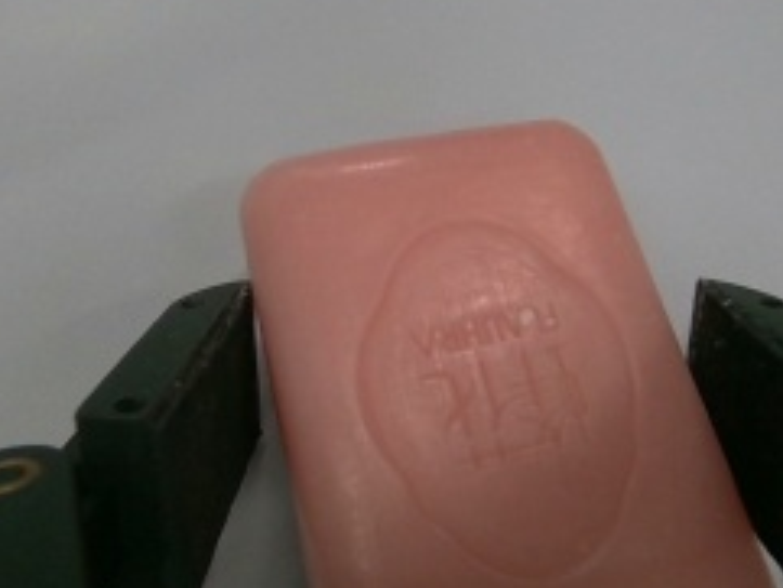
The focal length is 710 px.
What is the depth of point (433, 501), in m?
0.078
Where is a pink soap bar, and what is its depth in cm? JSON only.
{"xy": [527, 537], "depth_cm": 7.7}
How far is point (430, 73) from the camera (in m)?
0.135
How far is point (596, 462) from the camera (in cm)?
8.1
